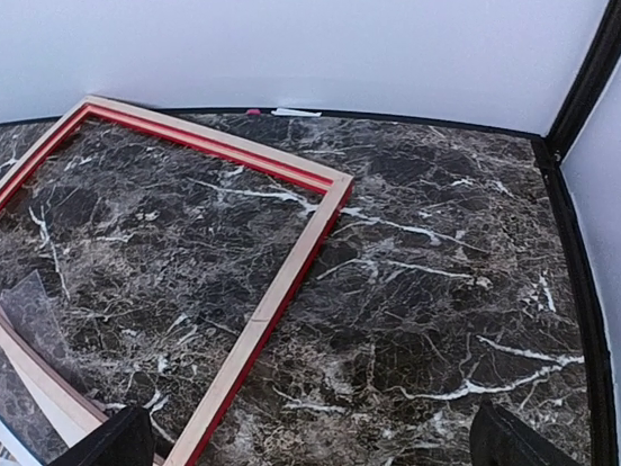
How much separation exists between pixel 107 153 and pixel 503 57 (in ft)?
1.700

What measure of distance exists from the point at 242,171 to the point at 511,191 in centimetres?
30.9

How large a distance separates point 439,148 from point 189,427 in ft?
1.300

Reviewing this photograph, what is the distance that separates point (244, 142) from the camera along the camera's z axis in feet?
1.396

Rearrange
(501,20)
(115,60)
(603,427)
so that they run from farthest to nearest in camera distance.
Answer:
(115,60) → (501,20) → (603,427)

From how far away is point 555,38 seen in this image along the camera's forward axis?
1.178 feet

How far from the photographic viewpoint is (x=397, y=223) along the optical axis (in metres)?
0.381

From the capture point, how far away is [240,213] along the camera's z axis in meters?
0.392

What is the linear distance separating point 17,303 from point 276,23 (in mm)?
432

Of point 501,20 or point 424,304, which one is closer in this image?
point 424,304

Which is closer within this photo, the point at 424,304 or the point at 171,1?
the point at 424,304

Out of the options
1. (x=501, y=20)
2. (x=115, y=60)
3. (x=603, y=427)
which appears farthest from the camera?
(x=115, y=60)

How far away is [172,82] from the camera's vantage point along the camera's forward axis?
1.568ft

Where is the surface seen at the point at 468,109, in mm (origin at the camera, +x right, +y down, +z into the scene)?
(212, -166, 472)

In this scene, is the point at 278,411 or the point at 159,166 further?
the point at 159,166

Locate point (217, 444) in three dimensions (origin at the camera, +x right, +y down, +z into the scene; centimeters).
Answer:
(-7.4, 16.7, 26.9)

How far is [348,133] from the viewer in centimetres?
45.6

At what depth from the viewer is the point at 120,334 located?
32.0 cm

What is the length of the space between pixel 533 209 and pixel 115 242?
1.521ft

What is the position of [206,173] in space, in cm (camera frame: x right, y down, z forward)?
(-11.8, -6.7, 42.4)

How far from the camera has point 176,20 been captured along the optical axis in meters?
0.400

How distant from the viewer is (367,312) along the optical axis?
0.330m

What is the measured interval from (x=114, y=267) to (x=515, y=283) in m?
0.404
